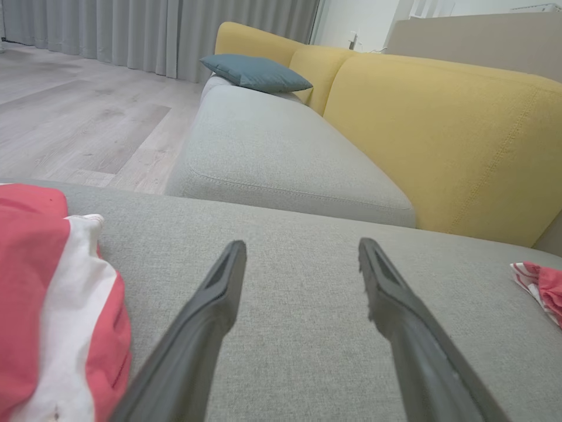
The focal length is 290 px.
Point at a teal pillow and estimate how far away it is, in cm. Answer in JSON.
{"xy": [257, 74], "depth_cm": 148.1}
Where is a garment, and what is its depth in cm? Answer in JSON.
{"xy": [28, 329], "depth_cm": 14.4}
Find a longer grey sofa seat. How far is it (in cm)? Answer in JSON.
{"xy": [304, 364], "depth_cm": 20.0}
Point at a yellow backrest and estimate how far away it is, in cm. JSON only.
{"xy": [480, 135], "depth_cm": 60.1}
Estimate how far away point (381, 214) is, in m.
0.637
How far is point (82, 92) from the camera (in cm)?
185.4
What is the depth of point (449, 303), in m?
0.298
